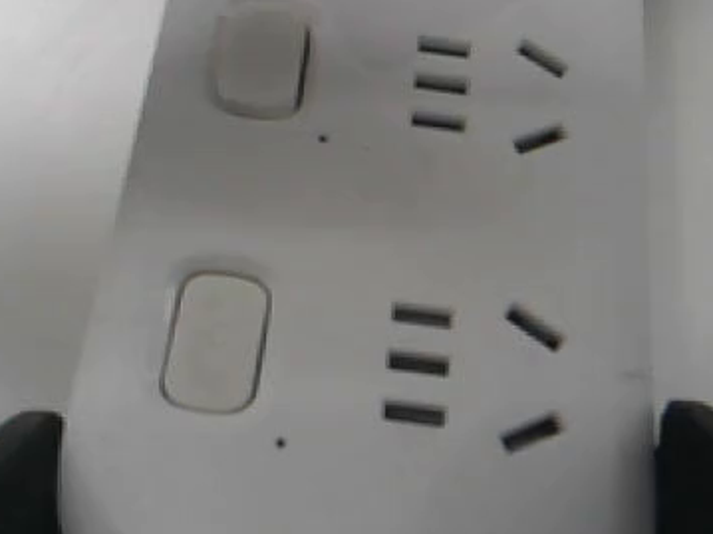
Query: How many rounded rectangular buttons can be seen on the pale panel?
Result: There are two rounded rectangular buttons.
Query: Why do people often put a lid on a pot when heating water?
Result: A lid keeps heat in, so the water boils sooner.
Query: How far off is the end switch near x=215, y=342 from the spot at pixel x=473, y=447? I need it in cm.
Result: Around 3.3 centimetres.
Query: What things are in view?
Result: A pale socket panel with switches and slots, a light surface, and dark gripper tips.
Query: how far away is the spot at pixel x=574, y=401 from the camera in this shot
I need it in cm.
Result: Maybe 11.8 centimetres.
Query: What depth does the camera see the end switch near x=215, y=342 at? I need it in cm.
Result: About 11.6 centimetres.
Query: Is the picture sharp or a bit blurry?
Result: The picture is a bit blurry, with soft edges.
